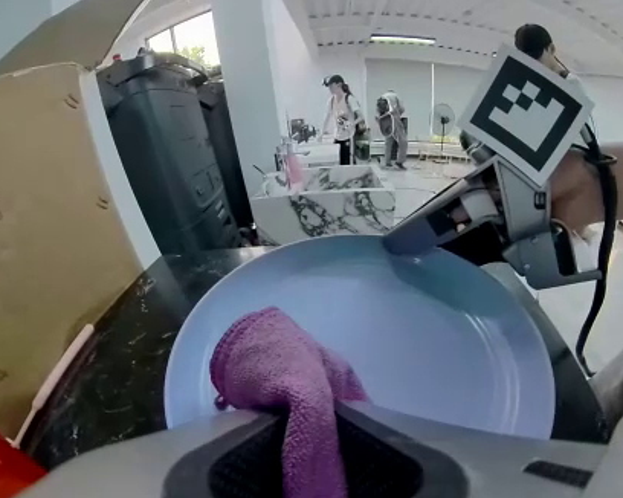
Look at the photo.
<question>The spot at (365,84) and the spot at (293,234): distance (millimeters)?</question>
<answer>4776 mm</answer>
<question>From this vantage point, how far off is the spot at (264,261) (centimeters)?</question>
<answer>22.9 cm</answer>
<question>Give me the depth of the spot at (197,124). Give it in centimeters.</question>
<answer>87.1 cm</answer>
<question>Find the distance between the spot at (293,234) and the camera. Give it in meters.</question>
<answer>0.794 m</answer>
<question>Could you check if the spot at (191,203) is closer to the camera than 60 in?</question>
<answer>Yes</answer>
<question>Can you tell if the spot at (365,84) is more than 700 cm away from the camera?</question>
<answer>No</answer>
